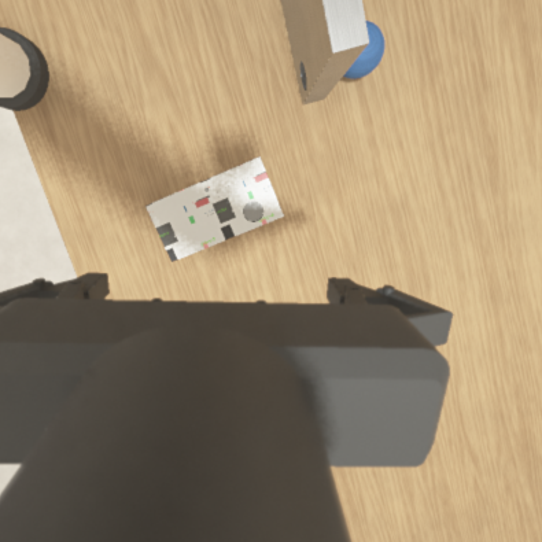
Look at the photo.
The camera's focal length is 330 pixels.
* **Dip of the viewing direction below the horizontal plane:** 75 degrees
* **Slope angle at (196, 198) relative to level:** 0 degrees
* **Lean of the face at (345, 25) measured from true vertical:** 90 degrees
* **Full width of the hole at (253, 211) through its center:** 26mm
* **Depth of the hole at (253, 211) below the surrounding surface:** 22mm
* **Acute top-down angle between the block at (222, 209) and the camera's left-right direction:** 22 degrees
